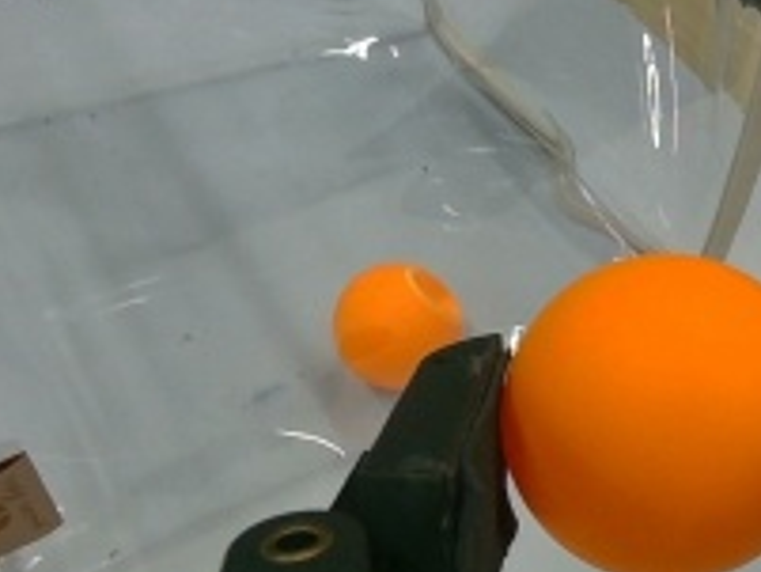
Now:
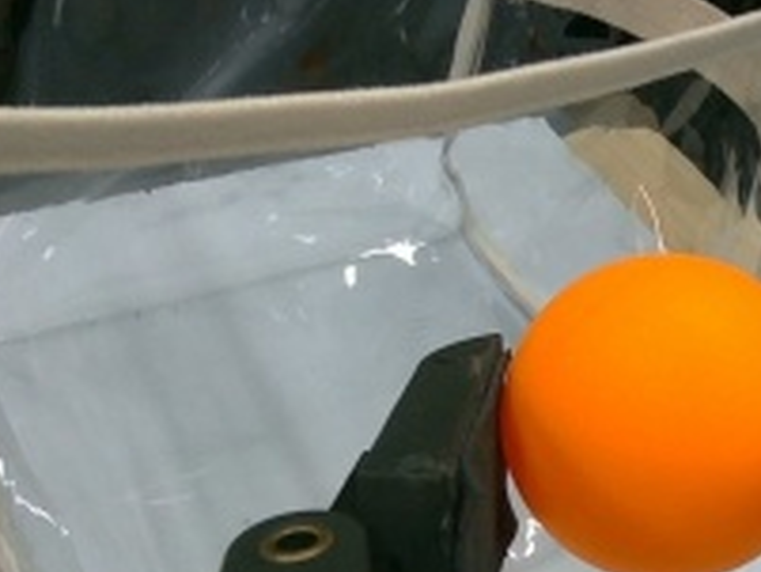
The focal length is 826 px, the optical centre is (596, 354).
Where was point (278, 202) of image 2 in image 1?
out of view
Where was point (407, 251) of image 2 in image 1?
[363, 48]
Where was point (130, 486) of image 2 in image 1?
[46, 303]
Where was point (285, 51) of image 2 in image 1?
out of view
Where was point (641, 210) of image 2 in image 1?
[637, 3]
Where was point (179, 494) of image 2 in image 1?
[105, 310]
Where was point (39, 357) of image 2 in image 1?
out of view
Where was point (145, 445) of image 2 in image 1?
[63, 258]
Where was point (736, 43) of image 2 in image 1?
out of view
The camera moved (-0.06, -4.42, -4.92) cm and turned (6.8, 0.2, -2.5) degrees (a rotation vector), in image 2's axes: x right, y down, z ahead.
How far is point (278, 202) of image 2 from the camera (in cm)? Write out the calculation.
In image 1: out of view, so can't triangulate
Depth by eye ~ 44.0 cm
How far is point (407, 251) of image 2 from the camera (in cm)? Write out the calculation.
In image 1: (363, 48)
Lens distortion: small
Corrected for the turn = (363, 48) rotated by (-6.8, -0.2, 2.5) degrees = (379, 146)
Shift in y = 146 - 251 = -105 px
Pixels from centre = 146 - 354 = -208 px
Depth = (focal length * move down - pixels from centre * move ahead) / shift = (826 * (-4.42) - (-208) * (-4.92)) / (-105) = (-3650.92 - 1023.36) / (-105) = -4674.28 / (-105) = 44.5 cm
